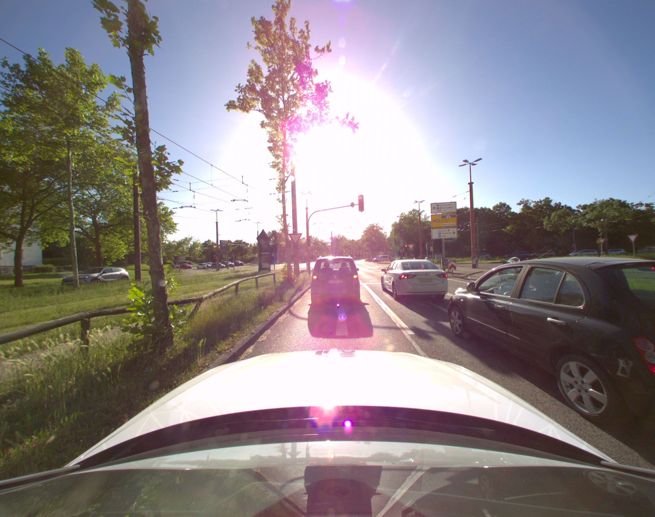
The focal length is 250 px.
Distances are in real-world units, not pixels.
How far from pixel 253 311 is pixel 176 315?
212 centimetres

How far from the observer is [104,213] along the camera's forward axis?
2641 centimetres

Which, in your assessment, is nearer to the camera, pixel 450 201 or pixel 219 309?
pixel 219 309

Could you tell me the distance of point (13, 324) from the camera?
19.4 ft

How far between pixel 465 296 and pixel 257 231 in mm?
72948

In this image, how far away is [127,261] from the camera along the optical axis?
5489 centimetres

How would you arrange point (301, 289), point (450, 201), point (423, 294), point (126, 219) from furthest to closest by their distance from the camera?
1. point (126, 219)
2. point (450, 201)
3. point (301, 289)
4. point (423, 294)

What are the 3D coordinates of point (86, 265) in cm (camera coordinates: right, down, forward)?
(-3592, 123, 3588)

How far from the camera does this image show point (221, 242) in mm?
54159

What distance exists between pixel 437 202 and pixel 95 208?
33.2 m

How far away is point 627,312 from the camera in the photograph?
2.19 m

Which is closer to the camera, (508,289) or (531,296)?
(531,296)

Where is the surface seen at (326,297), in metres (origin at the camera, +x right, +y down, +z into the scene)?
(-0.21, 1.38, 8.44)

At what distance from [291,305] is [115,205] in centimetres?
2280

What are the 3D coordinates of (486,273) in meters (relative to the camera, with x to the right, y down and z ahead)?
(2.60, 0.27, 4.11)

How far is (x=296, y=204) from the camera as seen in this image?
14762 millimetres

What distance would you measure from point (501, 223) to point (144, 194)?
70.7 meters

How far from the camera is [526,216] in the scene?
61.5 meters

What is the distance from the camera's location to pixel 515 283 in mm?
3285

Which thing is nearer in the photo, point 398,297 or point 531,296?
point 531,296

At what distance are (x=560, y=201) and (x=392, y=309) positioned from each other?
73.4 m

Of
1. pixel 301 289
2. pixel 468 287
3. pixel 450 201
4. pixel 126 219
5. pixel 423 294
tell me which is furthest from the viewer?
pixel 126 219

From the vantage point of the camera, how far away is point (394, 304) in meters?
8.09
